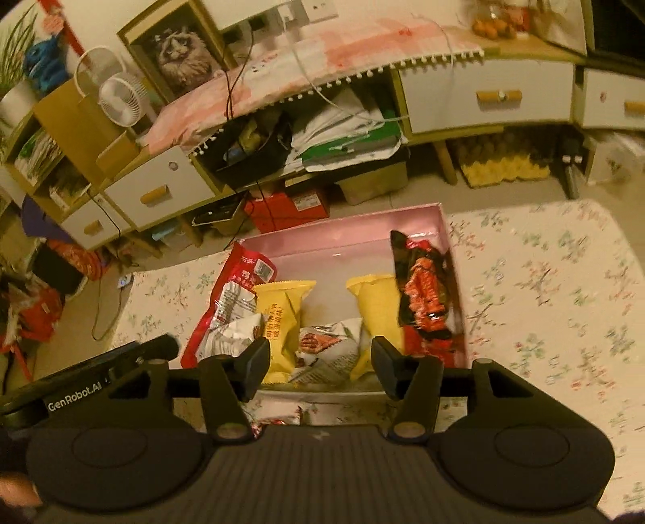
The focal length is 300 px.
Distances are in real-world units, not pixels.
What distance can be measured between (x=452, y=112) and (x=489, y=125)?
4.28 inches

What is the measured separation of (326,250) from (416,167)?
0.653 meters

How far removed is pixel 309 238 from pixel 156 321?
0.272 meters

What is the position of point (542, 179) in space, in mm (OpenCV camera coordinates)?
(657, -278, 677)

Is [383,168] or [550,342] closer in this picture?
[550,342]

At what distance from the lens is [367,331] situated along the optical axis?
0.247 metres

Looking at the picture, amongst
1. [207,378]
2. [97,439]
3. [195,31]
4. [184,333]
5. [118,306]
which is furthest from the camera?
[118,306]

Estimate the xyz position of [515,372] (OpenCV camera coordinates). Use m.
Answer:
(0.175, 0.088, 0.217)

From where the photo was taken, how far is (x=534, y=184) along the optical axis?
2.238ft

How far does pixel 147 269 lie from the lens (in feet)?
3.570

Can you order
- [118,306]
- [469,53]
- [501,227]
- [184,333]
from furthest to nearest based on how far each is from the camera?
[118,306] > [469,53] > [184,333] > [501,227]

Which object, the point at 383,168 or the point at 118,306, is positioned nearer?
the point at 383,168

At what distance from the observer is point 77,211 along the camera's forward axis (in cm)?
82.5

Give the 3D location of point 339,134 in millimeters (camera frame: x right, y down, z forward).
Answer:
(45, -329, 656)

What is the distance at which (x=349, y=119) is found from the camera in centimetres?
65.5

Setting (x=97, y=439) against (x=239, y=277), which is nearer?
(x=97, y=439)

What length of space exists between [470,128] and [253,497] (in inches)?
30.62

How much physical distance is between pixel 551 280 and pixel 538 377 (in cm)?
10.7

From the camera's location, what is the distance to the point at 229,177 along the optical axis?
0.750m

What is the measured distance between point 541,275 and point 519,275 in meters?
0.027

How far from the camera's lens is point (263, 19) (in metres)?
0.595

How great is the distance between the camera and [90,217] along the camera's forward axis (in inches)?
33.48

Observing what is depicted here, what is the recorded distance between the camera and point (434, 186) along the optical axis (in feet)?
2.647
